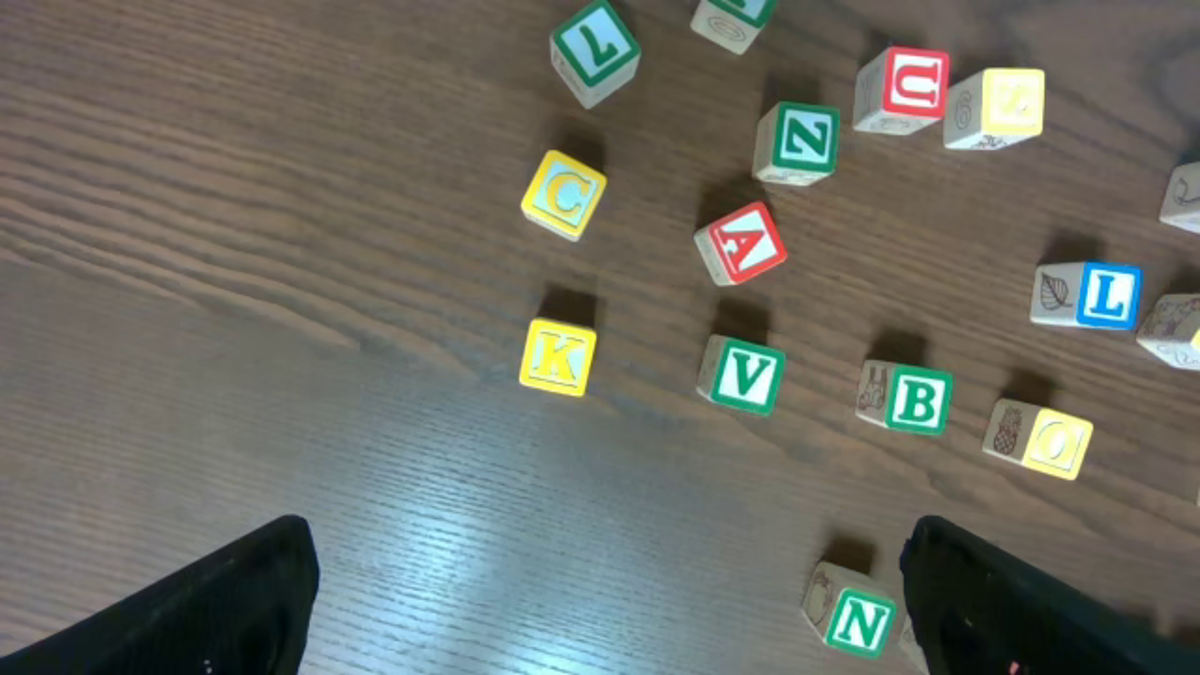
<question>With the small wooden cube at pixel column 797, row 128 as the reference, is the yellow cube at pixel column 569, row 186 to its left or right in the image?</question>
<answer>left</answer>
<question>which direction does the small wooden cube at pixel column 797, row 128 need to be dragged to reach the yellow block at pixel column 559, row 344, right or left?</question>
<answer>left</answer>
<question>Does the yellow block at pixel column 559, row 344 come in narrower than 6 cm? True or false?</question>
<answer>true</answer>
